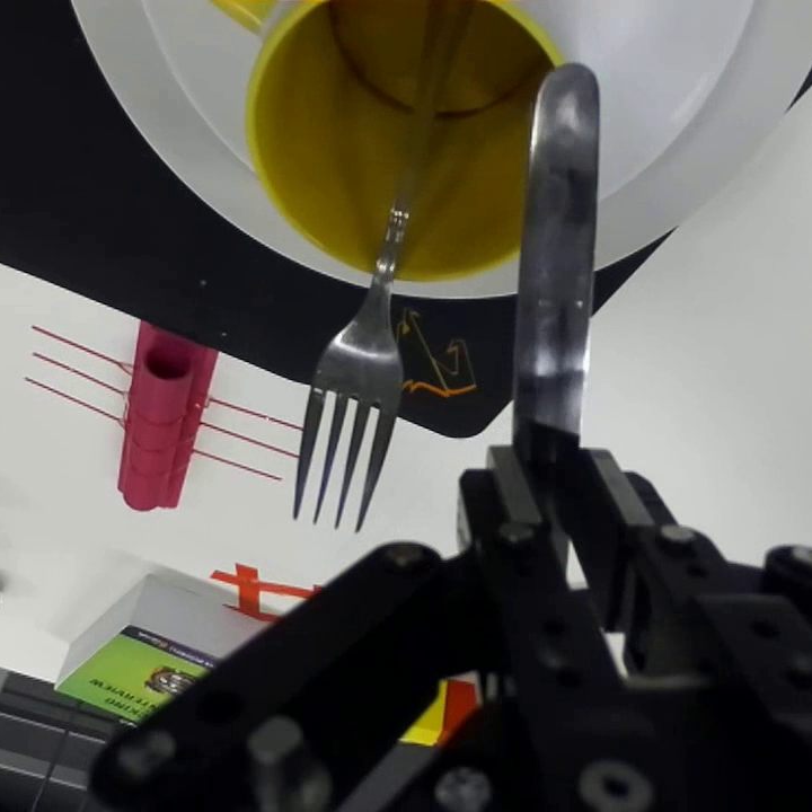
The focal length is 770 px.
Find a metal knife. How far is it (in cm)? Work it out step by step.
Location: (559, 249)
Edge pixels: (520, 260), (593, 265)
Size in the image = sqrt((593 - 520)^2 + (265 - 260)^2) = 73 px
Real size ≈ 1.5 cm
Distance = focal length * real size / size in the image = 770 * 1.5 / 73 = 15.8 cm
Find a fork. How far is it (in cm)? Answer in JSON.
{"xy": [363, 361], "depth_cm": 21.9}
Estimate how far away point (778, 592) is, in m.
0.118
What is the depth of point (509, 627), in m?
0.098
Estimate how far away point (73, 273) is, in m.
0.394
